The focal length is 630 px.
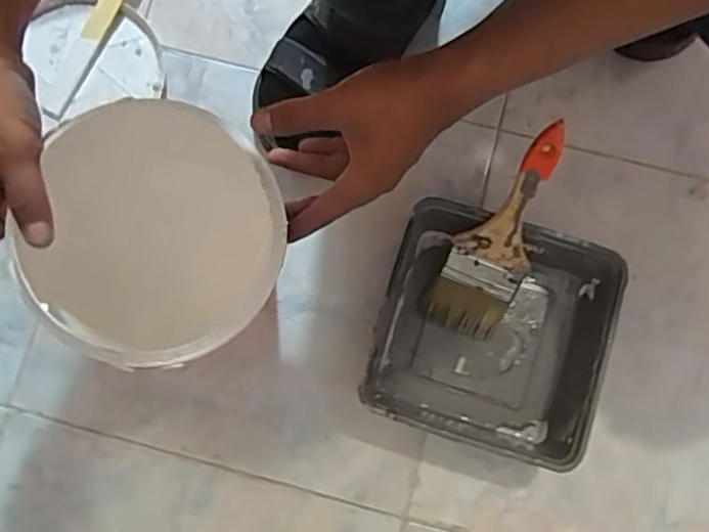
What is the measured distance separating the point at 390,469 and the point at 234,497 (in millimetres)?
147

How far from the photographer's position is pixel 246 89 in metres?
0.64

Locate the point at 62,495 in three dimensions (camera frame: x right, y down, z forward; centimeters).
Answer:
(-27.0, 21.3, 58.1)

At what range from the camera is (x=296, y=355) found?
1.993 feet

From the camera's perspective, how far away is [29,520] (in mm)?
581

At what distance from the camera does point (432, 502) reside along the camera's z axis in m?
0.59

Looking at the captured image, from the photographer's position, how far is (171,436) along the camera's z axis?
0.59m

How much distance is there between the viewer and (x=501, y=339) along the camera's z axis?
60.7cm

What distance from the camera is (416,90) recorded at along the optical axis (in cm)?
39.4

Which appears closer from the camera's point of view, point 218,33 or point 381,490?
point 381,490

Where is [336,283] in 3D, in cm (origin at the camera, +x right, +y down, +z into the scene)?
(-1.8, 1.7, 61.0)

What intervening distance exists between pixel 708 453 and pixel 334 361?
36.2 centimetres

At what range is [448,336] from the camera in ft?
2.00

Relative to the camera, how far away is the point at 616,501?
58.7cm

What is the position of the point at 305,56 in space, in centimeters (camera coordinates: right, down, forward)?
(-4.7, -20.1, 60.1)

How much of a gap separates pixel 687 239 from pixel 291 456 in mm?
444

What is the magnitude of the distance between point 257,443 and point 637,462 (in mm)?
362

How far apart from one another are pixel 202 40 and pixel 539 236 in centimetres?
40.5

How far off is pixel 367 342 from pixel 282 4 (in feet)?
1.21

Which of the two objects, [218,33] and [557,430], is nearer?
[557,430]

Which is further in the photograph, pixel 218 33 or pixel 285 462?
pixel 218 33
